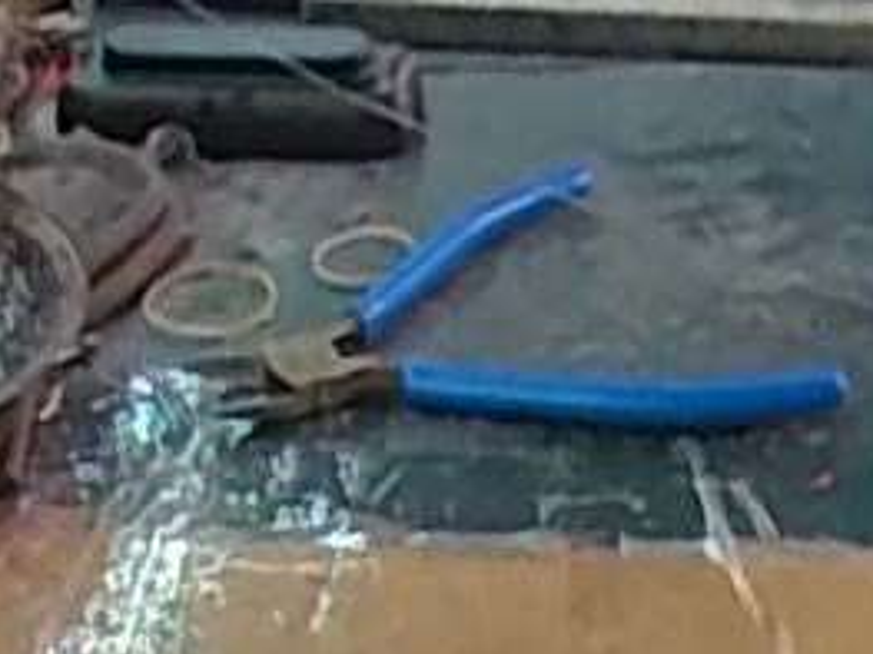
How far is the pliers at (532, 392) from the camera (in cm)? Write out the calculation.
Edge pixels: (232, 388), (837, 404)
Real span parallel to the image plane ≈ 15.7 cm
Span in pixels = sqrt((837 - 232)^2 + (404 - 388)^2) = 605 px
Focal length ≈ 2000 px
Depth = focal length * real span / span in pixels = 2000 * 15.7 / 605 = 51.9 cm
